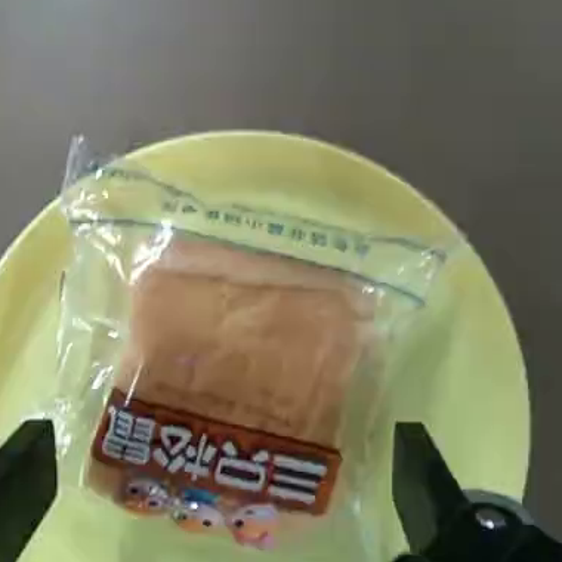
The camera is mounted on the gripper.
The yellow plate near (463,324) within 0.07 metres of the fingers' ends? Yes or no?
No.
